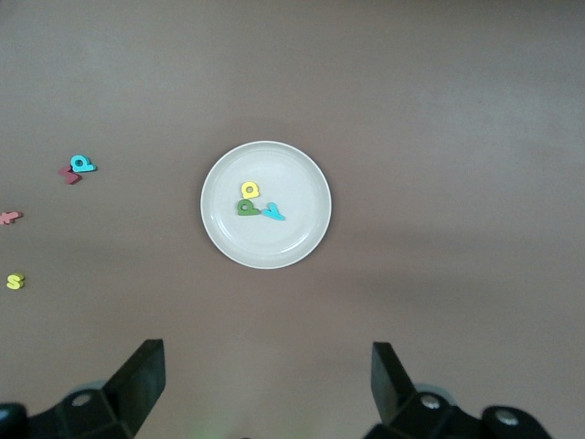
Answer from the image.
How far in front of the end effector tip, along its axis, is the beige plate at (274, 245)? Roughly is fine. 41cm.
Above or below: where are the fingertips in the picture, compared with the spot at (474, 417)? Above.
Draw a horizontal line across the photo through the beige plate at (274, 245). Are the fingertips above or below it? Below.
